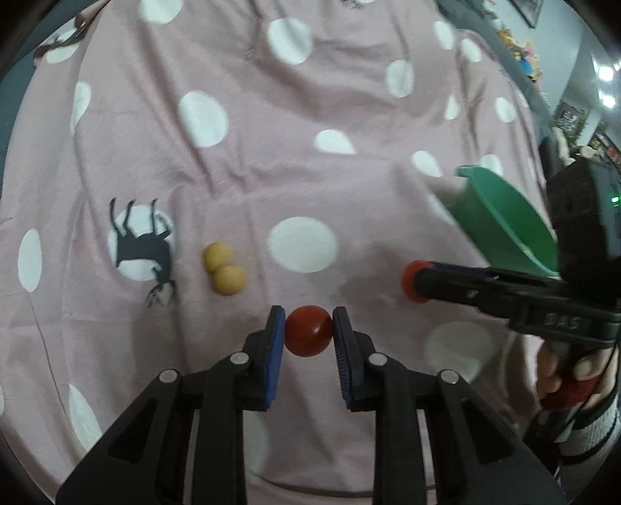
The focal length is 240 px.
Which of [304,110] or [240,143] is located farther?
[304,110]

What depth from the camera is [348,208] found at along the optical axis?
0.28m

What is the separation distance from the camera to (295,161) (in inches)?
10.62

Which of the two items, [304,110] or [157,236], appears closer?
[157,236]

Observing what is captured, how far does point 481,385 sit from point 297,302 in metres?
0.19

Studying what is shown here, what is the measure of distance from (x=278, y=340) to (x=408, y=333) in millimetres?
140

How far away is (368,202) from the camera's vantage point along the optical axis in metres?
0.29

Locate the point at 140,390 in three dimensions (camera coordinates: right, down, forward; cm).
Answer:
(-12.4, 10.0, 11.9)

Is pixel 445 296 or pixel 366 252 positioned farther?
pixel 366 252

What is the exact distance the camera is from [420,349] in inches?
6.89

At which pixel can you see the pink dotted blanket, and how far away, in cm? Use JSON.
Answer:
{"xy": [272, 163], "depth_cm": 26.0}

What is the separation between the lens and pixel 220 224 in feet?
0.76

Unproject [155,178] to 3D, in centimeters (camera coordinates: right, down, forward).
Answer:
(-15.3, -7.4, 18.9)

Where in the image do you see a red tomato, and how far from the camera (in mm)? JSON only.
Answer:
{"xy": [309, 331], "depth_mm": 114}

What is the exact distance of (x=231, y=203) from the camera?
0.827 feet

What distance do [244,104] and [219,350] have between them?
0.911 ft

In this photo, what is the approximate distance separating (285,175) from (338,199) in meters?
0.07

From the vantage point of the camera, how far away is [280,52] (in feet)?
0.72

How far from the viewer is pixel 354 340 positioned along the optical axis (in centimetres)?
9.1
